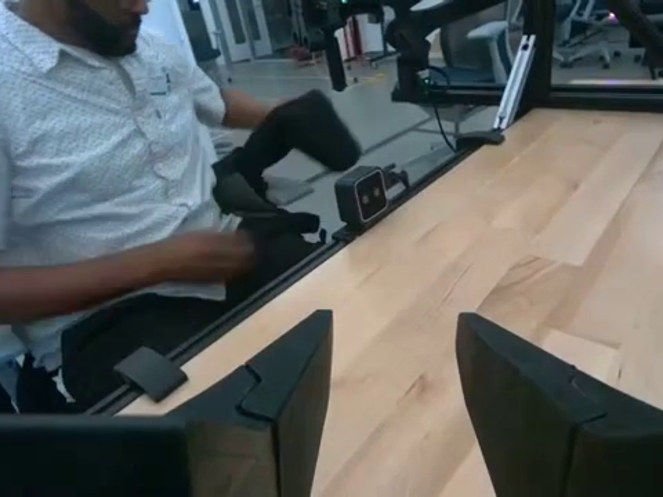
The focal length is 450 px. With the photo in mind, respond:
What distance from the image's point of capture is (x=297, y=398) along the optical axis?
0.230 feet

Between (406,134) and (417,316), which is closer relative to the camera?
(417,316)

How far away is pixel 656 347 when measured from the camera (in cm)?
26.4

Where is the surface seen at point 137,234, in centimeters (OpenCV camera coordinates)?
(-21.6, -1.6, 51.6)

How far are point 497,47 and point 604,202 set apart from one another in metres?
2.038

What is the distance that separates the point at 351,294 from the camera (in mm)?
368

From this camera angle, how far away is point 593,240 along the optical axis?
37.2 cm

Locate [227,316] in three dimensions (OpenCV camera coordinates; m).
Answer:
(-0.084, 0.056, 0.373)

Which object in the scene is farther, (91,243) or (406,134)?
(406,134)

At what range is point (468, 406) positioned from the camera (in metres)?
0.094

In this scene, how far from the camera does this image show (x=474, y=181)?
0.515m

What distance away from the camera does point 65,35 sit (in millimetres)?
473

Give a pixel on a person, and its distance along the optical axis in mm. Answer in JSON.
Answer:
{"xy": [75, 152], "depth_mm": 477}

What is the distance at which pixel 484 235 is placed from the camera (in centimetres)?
41.0

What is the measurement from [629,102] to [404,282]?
0.523 meters

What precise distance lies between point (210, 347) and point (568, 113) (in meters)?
0.630

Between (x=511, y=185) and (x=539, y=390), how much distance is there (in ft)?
1.537

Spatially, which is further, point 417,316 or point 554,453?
point 417,316
